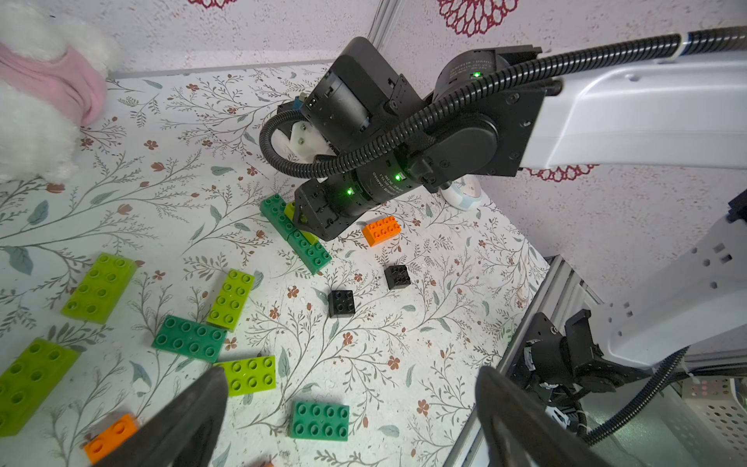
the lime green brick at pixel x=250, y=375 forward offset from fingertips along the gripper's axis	125 mm
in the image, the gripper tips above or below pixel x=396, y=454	above
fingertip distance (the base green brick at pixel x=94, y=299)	319 mm
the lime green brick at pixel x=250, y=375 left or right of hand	left
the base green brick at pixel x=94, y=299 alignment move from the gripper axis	left: 268 mm, then down: 92 mm
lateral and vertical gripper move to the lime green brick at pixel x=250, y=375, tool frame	left: 114 mm, then down: 172 mm
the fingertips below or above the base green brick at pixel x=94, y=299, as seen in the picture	below
